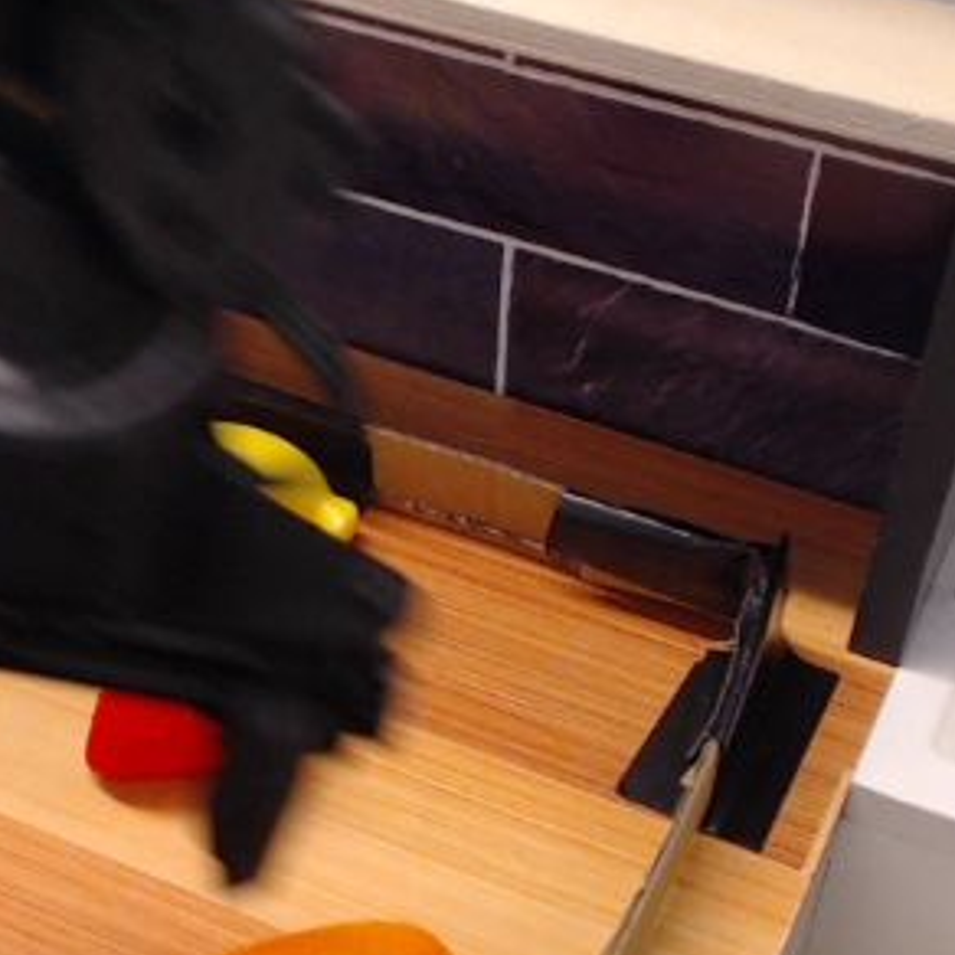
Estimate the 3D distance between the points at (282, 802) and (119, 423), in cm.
7.6
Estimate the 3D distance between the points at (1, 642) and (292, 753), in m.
0.05
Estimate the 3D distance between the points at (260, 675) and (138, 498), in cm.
3.7
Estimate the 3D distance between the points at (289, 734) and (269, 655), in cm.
1.2
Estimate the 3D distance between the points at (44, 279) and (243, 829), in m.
0.11
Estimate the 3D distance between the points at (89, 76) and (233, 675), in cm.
11.3
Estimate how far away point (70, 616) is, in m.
0.28
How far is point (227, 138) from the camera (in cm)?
22.6
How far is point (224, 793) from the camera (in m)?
0.30
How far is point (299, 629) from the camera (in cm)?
27.9
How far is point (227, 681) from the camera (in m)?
0.29
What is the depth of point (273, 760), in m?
0.29
